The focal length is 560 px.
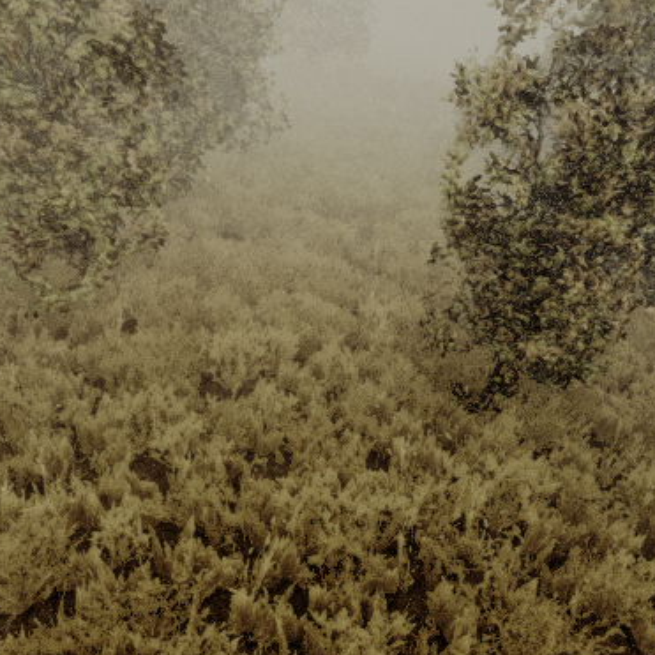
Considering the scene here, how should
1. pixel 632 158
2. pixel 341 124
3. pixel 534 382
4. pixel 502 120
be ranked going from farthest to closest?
pixel 341 124 > pixel 534 382 > pixel 502 120 > pixel 632 158

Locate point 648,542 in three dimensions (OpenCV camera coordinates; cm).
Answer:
(264, 178, 467)

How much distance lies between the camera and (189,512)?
4.11 m

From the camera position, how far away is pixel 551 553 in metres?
4.56

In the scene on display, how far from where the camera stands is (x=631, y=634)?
402 cm

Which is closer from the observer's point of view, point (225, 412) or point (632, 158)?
point (632, 158)

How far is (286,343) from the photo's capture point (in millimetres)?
6151

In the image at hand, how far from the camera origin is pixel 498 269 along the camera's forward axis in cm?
479

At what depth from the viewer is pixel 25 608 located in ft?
11.3

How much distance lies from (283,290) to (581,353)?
12.5 feet

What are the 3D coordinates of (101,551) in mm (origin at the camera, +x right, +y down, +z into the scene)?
(-1548, 1537, 3751)

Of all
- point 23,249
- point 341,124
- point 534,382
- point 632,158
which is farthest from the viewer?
point 341,124

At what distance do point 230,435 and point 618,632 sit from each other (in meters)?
3.27

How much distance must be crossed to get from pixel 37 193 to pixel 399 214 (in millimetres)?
6878

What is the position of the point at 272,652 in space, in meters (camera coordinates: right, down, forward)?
(-0.34, 2.02, 3.42)

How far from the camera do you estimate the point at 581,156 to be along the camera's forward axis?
400 cm

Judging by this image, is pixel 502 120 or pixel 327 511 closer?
pixel 327 511

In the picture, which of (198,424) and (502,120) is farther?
(198,424)

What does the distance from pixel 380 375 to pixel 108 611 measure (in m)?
3.62

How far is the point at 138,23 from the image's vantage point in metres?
4.44

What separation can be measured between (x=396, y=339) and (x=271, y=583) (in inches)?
145

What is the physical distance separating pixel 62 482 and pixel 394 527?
8.15ft

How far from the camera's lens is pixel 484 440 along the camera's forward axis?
17.3 feet
